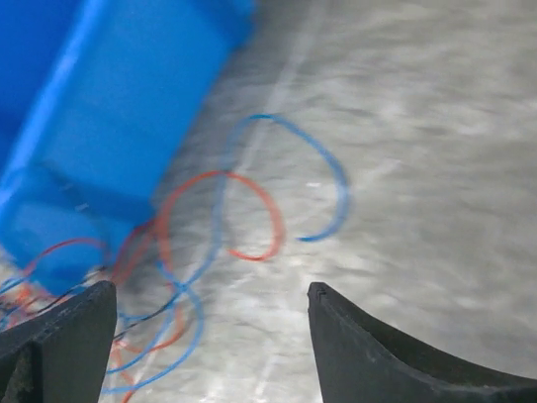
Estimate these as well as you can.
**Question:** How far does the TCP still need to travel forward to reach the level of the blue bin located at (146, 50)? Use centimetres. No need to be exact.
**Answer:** 14

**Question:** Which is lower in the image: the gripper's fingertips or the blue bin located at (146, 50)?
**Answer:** The gripper's fingertips

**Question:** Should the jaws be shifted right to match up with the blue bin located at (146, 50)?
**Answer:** No

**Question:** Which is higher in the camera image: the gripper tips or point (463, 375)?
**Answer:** The gripper tips

